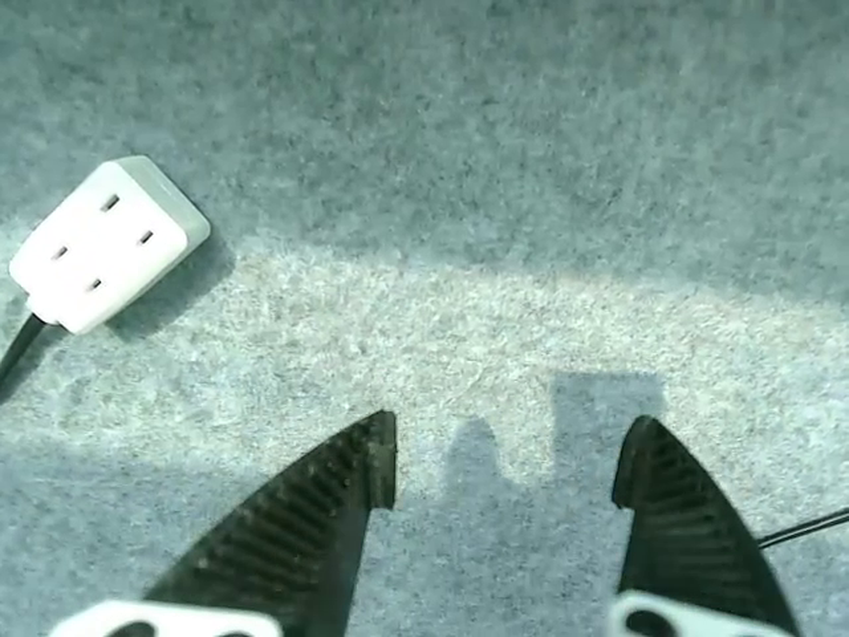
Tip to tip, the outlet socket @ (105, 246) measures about 57 millimetres.
